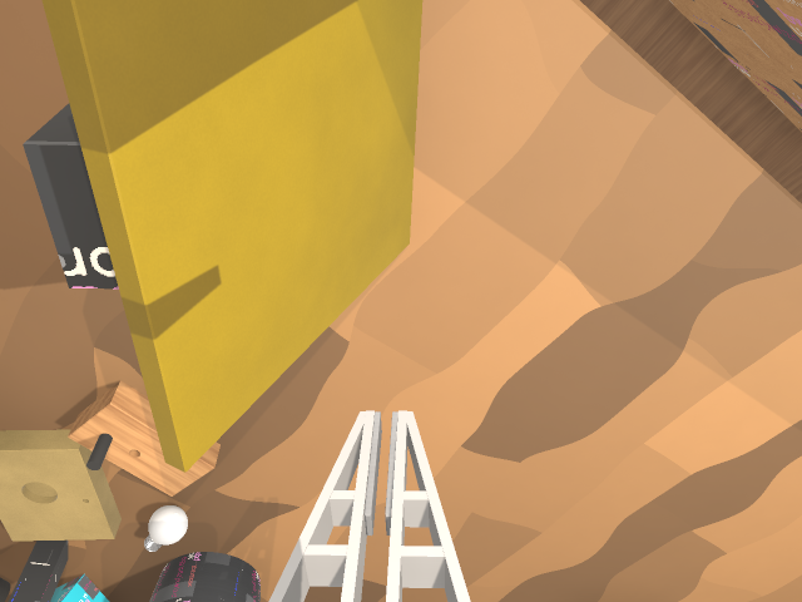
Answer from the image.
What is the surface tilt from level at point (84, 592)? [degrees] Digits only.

90

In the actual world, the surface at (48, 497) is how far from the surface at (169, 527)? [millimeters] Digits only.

81

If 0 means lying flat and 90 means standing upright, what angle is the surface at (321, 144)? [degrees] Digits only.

61

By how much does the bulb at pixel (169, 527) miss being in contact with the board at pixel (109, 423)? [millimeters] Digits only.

27

